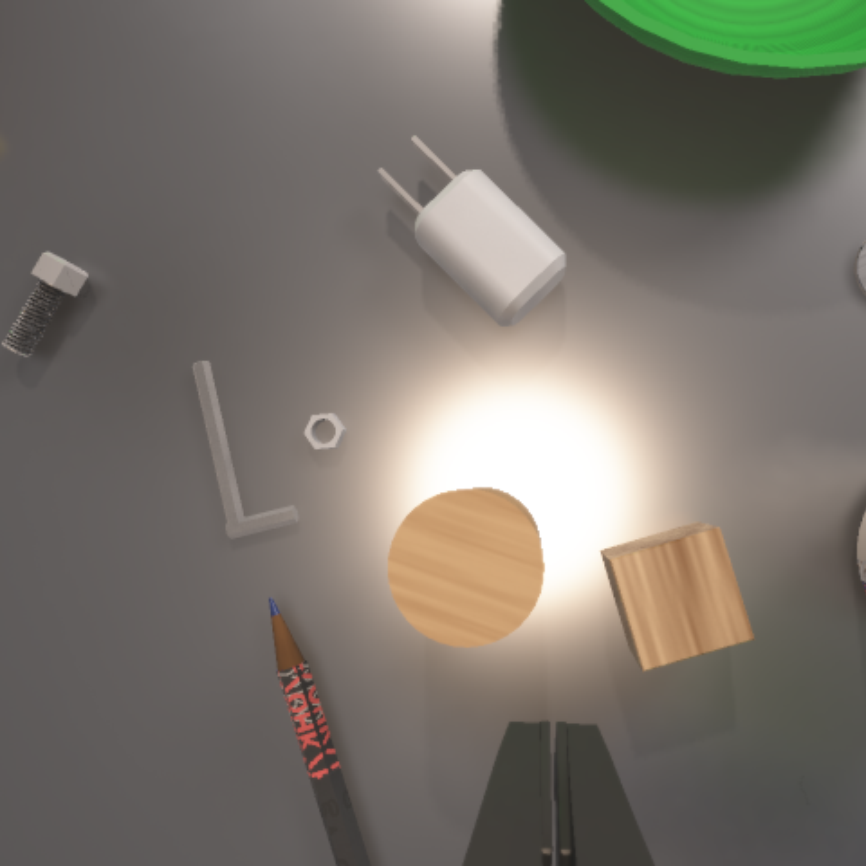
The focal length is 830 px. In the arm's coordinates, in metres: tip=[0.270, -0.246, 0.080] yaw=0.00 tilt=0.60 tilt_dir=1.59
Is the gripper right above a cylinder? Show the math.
Cylinder: at (468, 565)
Spot straight below the gripper: (543, 633)
Gap right in the picture ≈ -0.018 m
Gap up in the picture ≈ 0.025 m
Picture right, in the arm's axes = (cos(yaw), sin(yaw)) = (cos(0.00), sin(0.00)) = (1.000, 0.000)
Picture up, in the arm's axes = (-sin(yaw), cos(yaw)) = (0.000, 1.000)
Move = gap right × picture right + gap up × picture up = -0.018 × (1.000, 0.000) + 0.025 × (0.000, 1.000) = (-0.018, 0.025) m
Target = tip + move = (0.270, -0.246) + (-0.018, 0.025) = (0.252, -0.221) m
Distance to move = √((-0.018)² + 0.025²) = 0.031 m
Lined up (within 0.02 m)? 0.031 ≥ 0.02, so no
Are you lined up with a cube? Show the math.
Cube: at (677, 594)
Spot straight below the gripper: (543, 633)
Gap right in the picture ≈ 0.032 m
Gap up in the picture ≈ 0.016 m
Picture right, in the arm's axes = (cos(yaw), sin(yaw)) = (cos(0.00), sin(0.00)) = (1.000, 0.000)
Picture up, in the arm's axes = (-sin(yaw), cos(yaw)) = (0.000, 1.000)
Move = gap right × picture right + gap up × picture up = 0.032 × (1.000, 0.000) + 0.016 × (0.000, 1.000) = (0.032, 0.016) m
Target = tip + move = (0.270, -0.246) + (0.032, 0.016) = (0.302, -0.230) m
Distance to move = √(0.032² + 0.016²) = 0.036 m
Lined up (within 0.02 m)? 0.036 ≥ 0.02, so no
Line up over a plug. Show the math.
Plug: at (484, 242)
Spot straight below the gripper: (543, 633)
Gap right in the picture ≈ -0.019 m
Gap up in the picture ≈ 0.105 m
Picture right, in the arm's axes = (cos(yaw), sin(yaw)) = (cos(0.00), sin(0.00)) = (1.000, 0.000)
Picture up, in the arm's axes = (-sin(yaw), cos(yaw)) = (0.000, 1.000)
Move = gap right × picture right + gap up × picture up = -0.019 × (1.000, 0.000) + 0.105 × (0.000, 1.000) = (-0.019, 0.105) m
Target = tip + move = (0.270, -0.246) + (-0.019, 0.105) = (0.251, -0.141) m
Distance to move = √((-0.019)² + 0.105²) = 0.107 m
Lined up before the move (within 0.02 m)? 0.107 ≥ 0.02, so no
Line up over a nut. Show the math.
Nut: at (316, 423)
Spot straight below the gripper: (543, 633)
Gap right in the picture ≈ -0.066 m
Gap up in the picture ≈ 0.058 m
Picture right, in the arm's axes = (cos(yaw), sin(yaw)) = (cos(0.00), sin(0.00)) = (1.000, 0.000)
Picture up, in the arm's axes = (-sin(yaw), cos(yaw)) = (0.000, 1.000)
Move = gap right × picture right + gap up × picture up = -0.066 × (1.000, 0.000) + 0.058 × (0.000, 1.000) = (-0.066, 0.058) m
Target = tip + move = (0.270, -0.246) + (-0.066, 0.058) = (0.204, -0.188) m
Distance to move = √((-0.066)² + 0.058²) = 0.088 m
Lined up before the move (within 0.02 m)? 0.088 ≥ 0.02, so no
